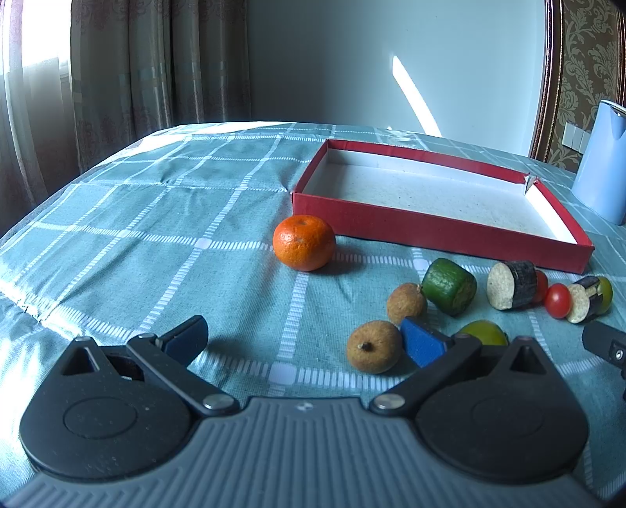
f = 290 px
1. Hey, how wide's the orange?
Around 0.044 m
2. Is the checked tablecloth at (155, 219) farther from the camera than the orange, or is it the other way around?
The checked tablecloth
